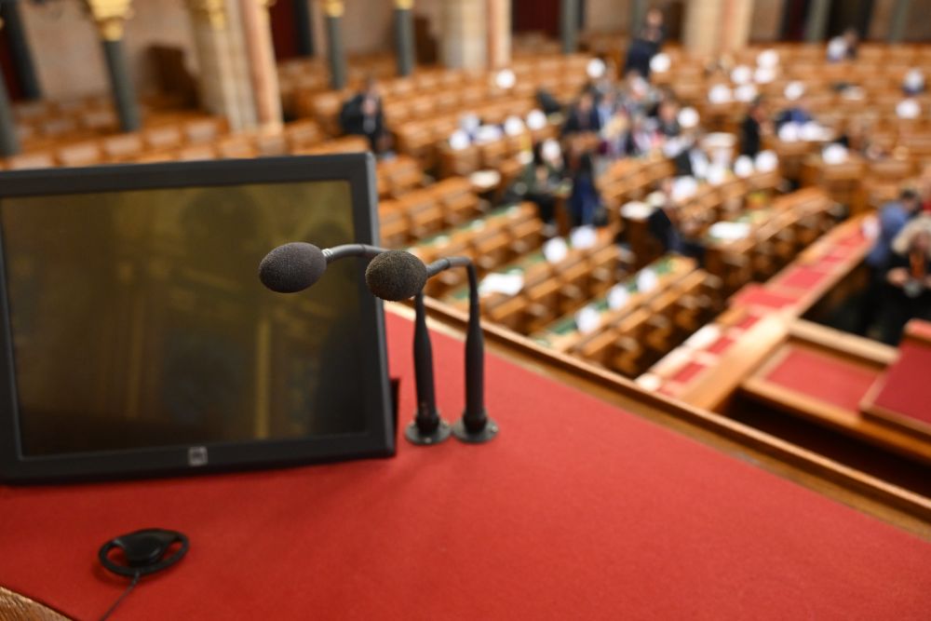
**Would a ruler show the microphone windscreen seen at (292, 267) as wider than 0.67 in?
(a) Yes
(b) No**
a

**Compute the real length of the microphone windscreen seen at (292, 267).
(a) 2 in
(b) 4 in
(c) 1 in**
a

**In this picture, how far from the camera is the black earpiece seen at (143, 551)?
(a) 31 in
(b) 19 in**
a

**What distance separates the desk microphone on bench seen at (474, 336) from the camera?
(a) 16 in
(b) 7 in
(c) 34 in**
c

